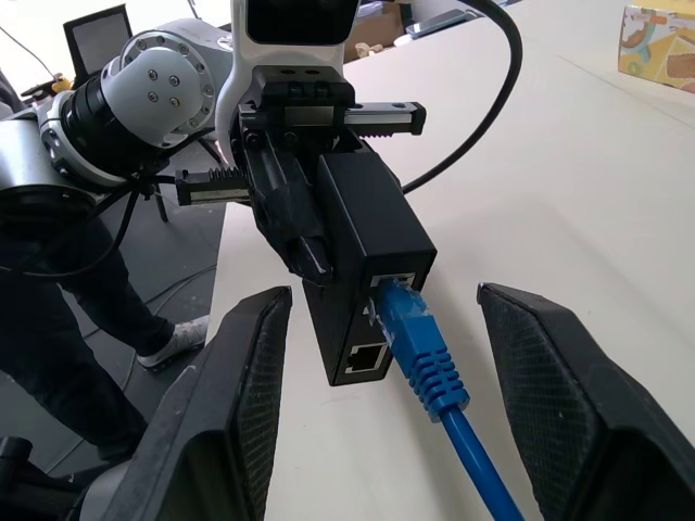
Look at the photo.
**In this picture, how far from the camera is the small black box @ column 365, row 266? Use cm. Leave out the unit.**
10.5

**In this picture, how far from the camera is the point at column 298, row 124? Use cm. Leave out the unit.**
15.8

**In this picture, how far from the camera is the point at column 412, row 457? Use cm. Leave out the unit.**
20.0

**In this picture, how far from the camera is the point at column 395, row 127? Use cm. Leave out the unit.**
18.1

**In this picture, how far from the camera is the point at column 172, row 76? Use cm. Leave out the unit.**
22.3

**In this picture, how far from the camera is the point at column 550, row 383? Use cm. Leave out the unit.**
6.9

